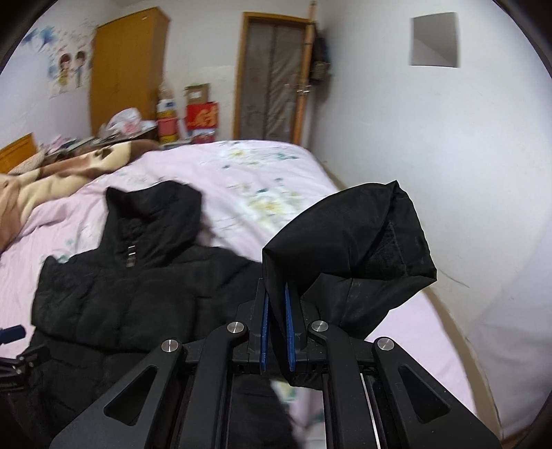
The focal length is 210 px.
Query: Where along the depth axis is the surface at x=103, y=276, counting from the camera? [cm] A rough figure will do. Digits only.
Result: 28
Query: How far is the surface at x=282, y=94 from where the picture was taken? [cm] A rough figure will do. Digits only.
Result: 248
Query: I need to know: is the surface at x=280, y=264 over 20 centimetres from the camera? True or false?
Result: False.
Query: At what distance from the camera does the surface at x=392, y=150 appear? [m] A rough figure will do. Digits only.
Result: 1.14
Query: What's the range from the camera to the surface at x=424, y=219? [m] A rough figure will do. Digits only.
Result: 0.94
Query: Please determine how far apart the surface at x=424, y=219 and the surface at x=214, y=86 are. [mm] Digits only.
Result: 2533
